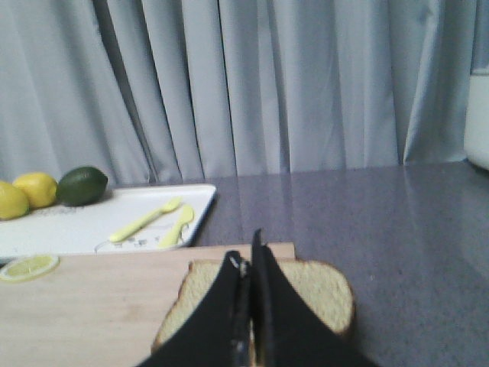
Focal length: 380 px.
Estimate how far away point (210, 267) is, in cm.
34.3
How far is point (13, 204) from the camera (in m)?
0.63
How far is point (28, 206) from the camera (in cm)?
65.8
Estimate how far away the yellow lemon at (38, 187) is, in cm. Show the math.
Real size ≈ 6.7 cm
Endpoints: (27, 173), (51, 204)
Apparent size = √((51 − 27)² + (204 − 173)²) = 39 px
Distance from the camera = focal length × real size ÷ apparent size = 380 × 6.7 ÷ 39 = 65.3 cm
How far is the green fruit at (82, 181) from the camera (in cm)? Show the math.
Real size ≈ 6.8 cm
Endpoints: (82, 167), (82, 205)
Apparent size = 205 − 167 = 38 px
Distance from the camera = focal length × real size ÷ apparent size = 380 × 6.8 ÷ 38 = 68.0 cm
